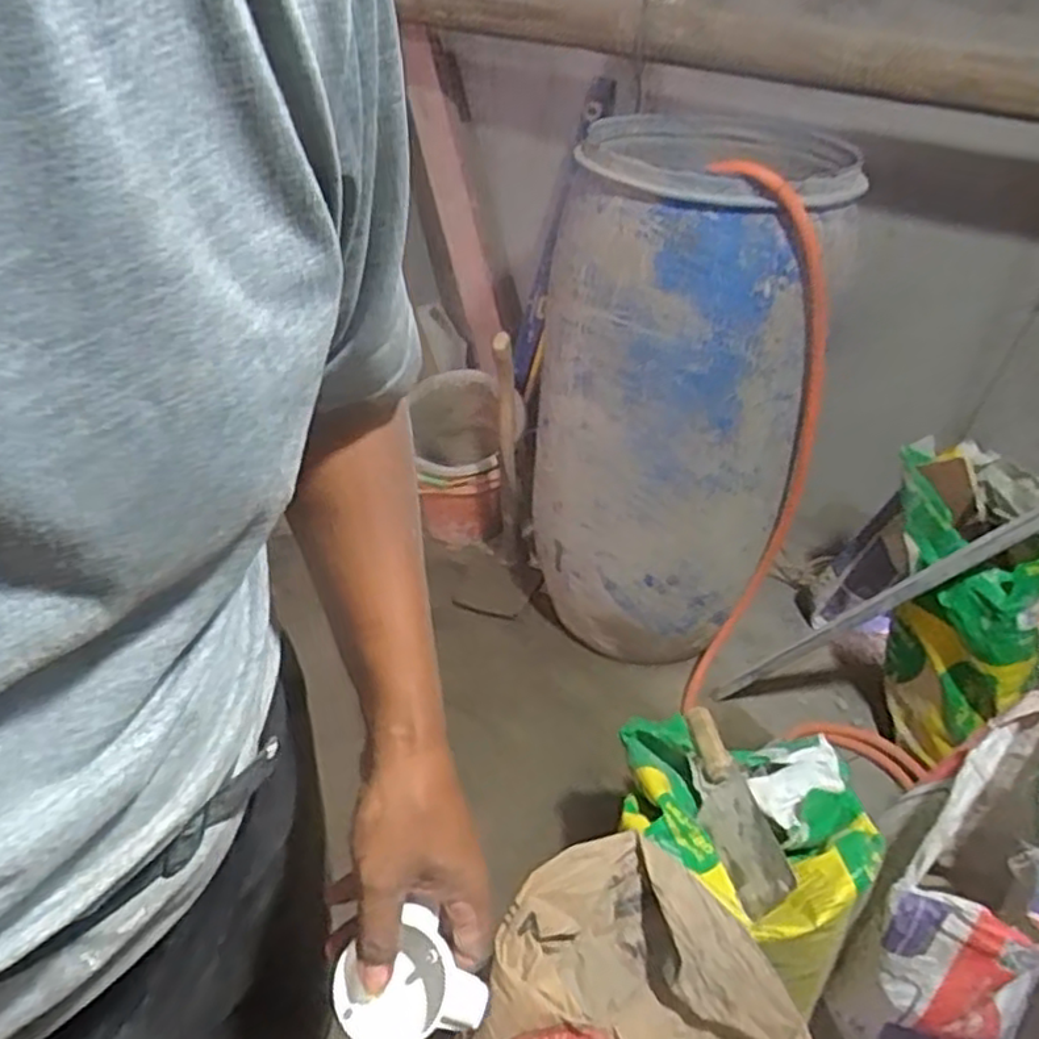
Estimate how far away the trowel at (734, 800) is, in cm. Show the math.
Edge pixels: (685, 713), (781, 903)
Physical size ≈ 26.5 cm
Size in pixels = √((781 - 685)² + (903 - 713)²) = 213 px
Focal length ≈ 820 px
Depth = focal length × physical size / size in pixels = 820 × 26.5 / 213 = 102.0 cm
